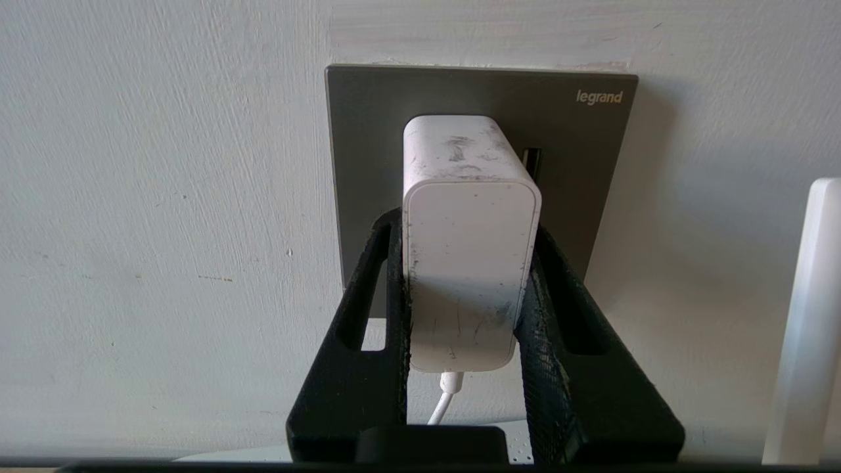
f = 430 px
Hey, how wide's the white adapter at [471, 194]? Give it in cm. A rough figure will do. 3
How long would a straight line from the white adapter at [471, 194] to the dark grey wall socket at [559, 112] be? Give it in cm. A rough figure will do. 6
Whats the length of the white adapter at [471, 194]
Give it in cm. A rough figure will do. 7
Which is the more faraway one, the dark grey wall socket or the white adapter at [471, 194]? dark grey wall socket
